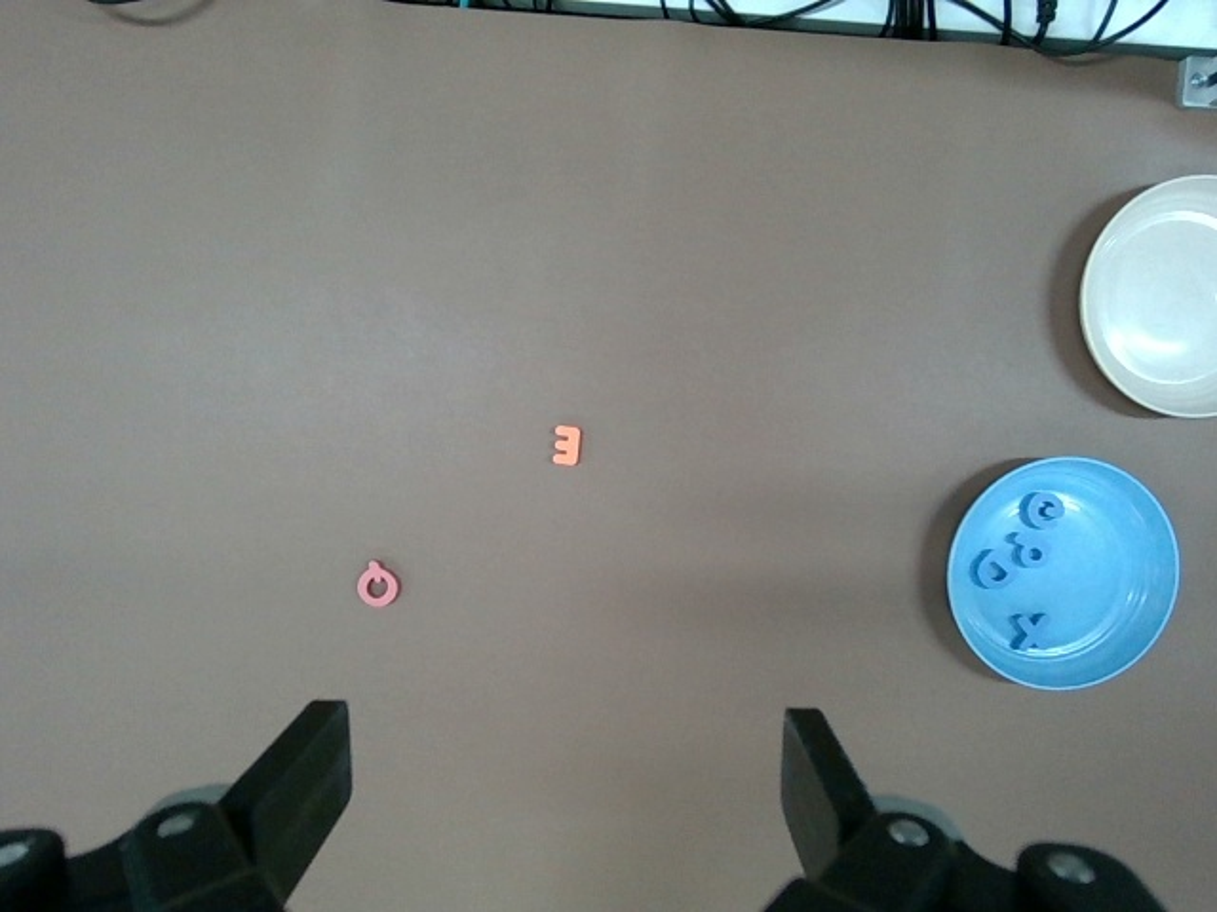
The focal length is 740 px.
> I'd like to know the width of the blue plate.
Approx. 0.200 m.
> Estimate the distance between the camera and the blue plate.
Approx. 0.634 m.
